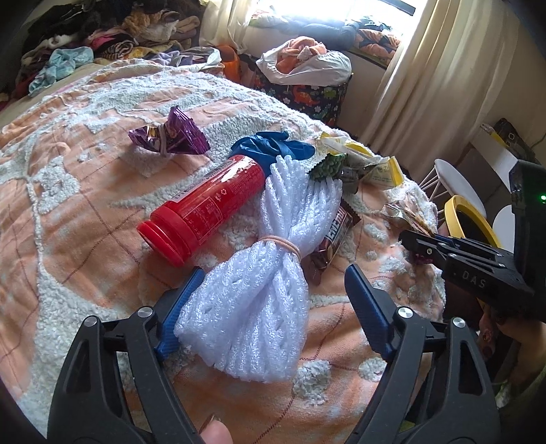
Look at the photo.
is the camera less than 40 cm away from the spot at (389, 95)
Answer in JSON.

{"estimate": false}

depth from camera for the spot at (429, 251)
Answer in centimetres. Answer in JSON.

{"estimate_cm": 14.1}

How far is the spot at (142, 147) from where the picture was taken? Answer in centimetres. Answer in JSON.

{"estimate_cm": 15.4}

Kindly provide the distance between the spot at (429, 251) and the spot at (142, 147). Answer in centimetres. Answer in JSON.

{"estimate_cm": 26.7}

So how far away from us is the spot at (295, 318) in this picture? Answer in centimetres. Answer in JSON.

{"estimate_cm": 8.1}

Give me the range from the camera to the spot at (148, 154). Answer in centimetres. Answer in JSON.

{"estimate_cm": 15.8}

